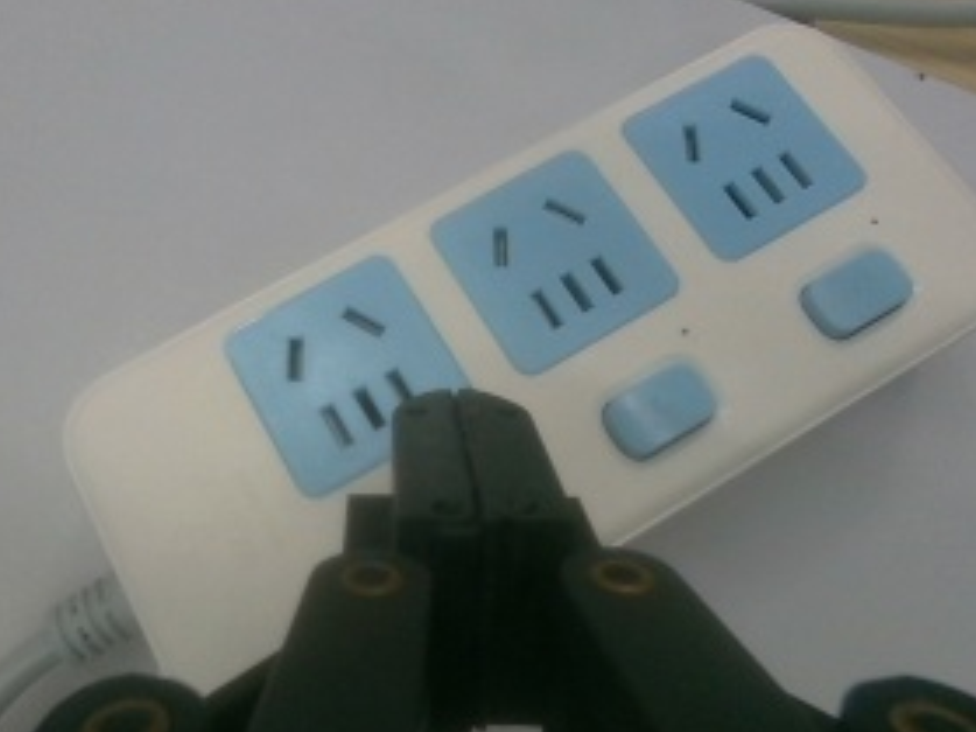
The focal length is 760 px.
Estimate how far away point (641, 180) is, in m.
0.140
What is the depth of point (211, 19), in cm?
19.0
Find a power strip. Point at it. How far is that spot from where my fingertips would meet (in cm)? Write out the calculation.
Where the fingertips would meet: pixel (447, 446), depth ≈ 11.2 cm
Power strip: pixel (704, 267), depth ≈ 13.5 cm
Forward = object depth - fingertip depth = 13.5 - 11.2 = 2.3 cm
Right of the fingertips ≈ 4.8 cm
Down from the fingertips ≈ -3.0 cm
Straight-line distance = √(forward² + right² + down²) = √(2.3² + 4.8² + (-3.0)²) = 6.1 cm
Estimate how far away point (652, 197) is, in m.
0.139
